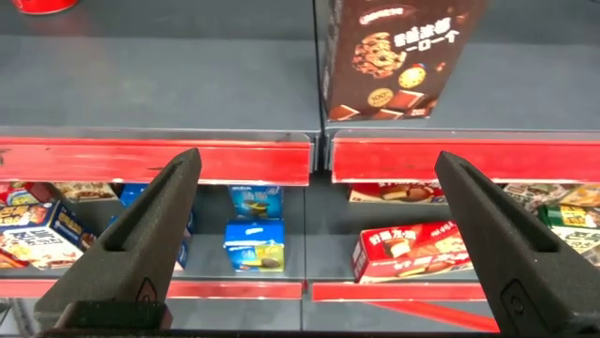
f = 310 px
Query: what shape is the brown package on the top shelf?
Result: it's a rectangular box.
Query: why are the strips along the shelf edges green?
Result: they're red, not green
Query: How far away from the viewer does the spot seen at <398, 56> sit? Give it in millimeters. Roughly is fine.
Result: 216 millimetres
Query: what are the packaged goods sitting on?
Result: they're sitting on grey shelves, like a store display.
Query: From where the camera stands, is the surface at <325, 239> or the surface at <583, 281> closer?
Result: the surface at <583, 281>
